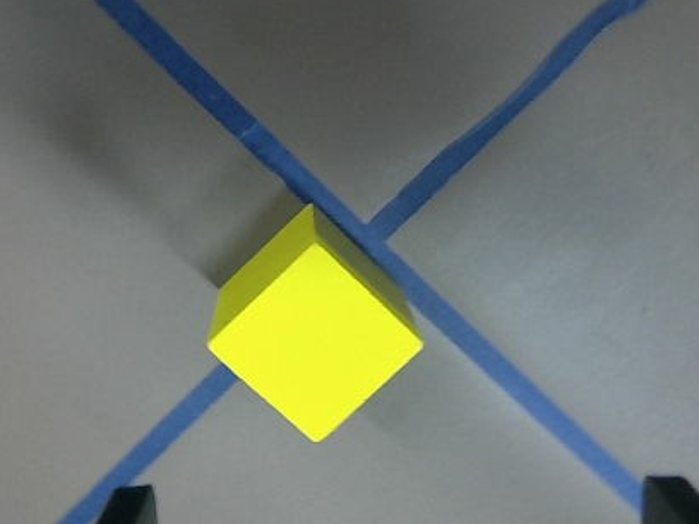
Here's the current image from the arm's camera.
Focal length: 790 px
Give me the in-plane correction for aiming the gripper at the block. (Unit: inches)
left by 0.7 inches and up by 0.5 inches

